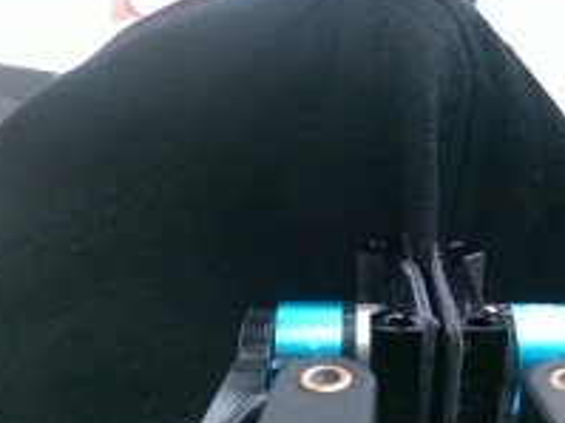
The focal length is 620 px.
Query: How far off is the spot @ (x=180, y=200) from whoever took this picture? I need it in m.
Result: 0.119
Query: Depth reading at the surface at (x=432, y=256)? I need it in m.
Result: 0.096
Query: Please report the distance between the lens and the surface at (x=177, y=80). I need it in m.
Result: 0.114
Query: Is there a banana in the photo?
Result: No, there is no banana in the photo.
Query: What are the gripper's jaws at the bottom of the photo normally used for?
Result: They are used for grasping and holding things.
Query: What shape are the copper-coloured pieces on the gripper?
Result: Round, like rings
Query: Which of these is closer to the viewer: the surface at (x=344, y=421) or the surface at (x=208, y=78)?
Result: surface at (x=344, y=421)
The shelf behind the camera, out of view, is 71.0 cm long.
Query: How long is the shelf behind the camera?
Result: 71.0 cm
